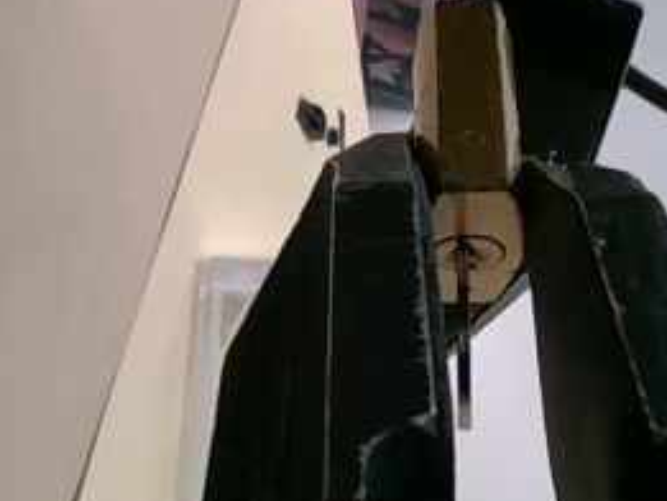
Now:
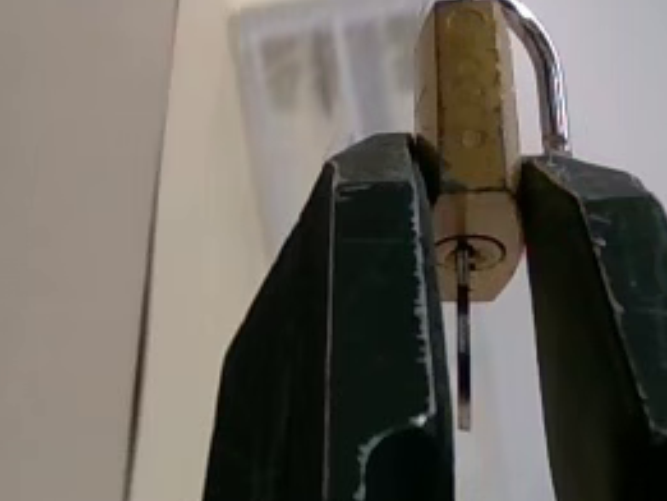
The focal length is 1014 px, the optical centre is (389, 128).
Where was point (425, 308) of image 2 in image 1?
on the gripper
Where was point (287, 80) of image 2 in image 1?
hidden
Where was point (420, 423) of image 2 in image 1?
on the gripper
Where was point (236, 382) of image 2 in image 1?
on the gripper
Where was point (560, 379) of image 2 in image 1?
on the gripper
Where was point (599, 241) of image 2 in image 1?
on the gripper
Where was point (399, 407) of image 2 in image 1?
on the gripper
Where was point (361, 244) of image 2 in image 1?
on the gripper
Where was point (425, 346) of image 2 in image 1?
on the gripper
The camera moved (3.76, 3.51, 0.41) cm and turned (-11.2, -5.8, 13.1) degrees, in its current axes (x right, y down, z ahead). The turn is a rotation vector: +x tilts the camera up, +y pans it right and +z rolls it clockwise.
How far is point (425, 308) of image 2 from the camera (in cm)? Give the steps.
Match in image 1: it moves with the camera, so can't triangulate
Depth by eye: about 6.8 cm
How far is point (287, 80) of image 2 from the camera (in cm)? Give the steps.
Match in image 1: hidden, so can't triangulate
Depth by eye: about 42.6 cm
